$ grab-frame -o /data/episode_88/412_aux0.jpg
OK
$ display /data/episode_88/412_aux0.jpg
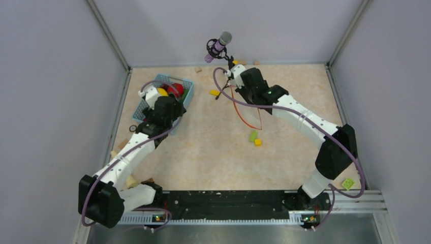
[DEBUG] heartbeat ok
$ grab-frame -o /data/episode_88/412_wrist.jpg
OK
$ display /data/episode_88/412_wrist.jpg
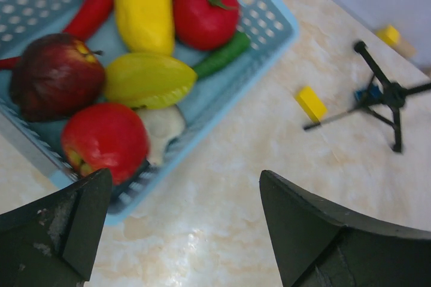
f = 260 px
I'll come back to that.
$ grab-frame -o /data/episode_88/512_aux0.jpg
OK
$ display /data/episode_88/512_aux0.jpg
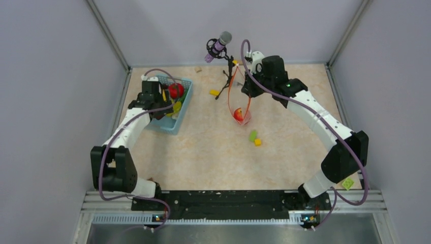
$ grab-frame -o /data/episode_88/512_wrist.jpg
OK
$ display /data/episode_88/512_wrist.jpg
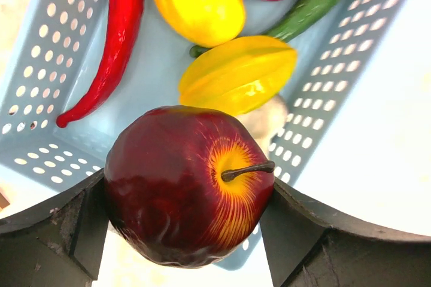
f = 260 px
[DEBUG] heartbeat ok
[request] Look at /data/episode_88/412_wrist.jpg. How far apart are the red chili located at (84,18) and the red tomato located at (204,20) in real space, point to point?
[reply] Roughly 5.1 inches.
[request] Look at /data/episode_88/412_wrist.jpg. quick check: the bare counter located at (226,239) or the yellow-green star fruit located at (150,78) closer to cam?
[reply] The yellow-green star fruit.
